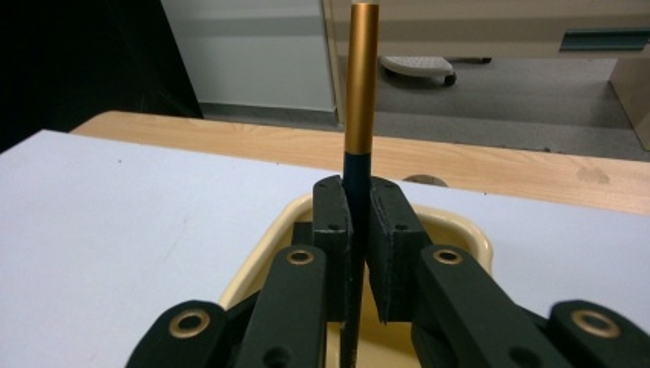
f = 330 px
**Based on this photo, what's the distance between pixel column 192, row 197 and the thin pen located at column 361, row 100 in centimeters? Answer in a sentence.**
The distance is about 28.0 cm.

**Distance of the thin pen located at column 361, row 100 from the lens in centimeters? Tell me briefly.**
About 8.8 cm from the camera.

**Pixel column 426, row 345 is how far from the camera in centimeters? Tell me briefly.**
Close to 6.9 cm.

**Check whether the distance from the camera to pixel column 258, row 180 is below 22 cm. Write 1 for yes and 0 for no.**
0

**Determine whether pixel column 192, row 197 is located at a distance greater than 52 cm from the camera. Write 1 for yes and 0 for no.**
0

